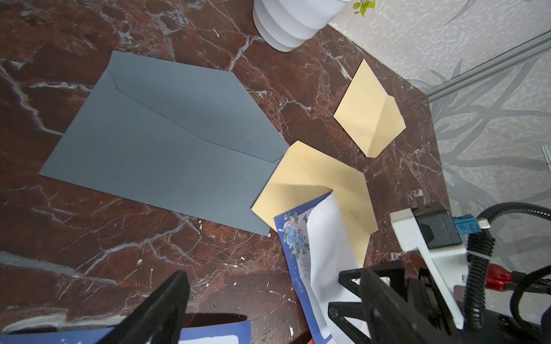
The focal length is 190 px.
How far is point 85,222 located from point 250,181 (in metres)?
0.16

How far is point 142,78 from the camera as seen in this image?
0.689ft

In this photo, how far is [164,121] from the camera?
0.21m

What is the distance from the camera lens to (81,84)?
182 mm

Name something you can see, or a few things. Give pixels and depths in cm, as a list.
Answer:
- tan paper envelope (313, 175): 31.1 cm

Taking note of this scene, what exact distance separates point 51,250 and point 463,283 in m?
0.35

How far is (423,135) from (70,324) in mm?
775

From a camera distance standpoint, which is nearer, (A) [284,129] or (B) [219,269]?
(B) [219,269]

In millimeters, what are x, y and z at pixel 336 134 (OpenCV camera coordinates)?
(118, -65, 365)

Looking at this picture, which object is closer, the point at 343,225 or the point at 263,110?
the point at 263,110

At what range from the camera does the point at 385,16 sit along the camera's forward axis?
452 millimetres

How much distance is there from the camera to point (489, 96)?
58.0 cm

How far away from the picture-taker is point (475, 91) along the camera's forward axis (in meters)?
0.61

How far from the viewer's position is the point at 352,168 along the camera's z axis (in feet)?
1.21

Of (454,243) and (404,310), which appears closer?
(404,310)

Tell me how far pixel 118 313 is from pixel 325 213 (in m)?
0.26

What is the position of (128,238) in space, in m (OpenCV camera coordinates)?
(-0.133, 0.058, 0.177)

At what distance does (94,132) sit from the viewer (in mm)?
179
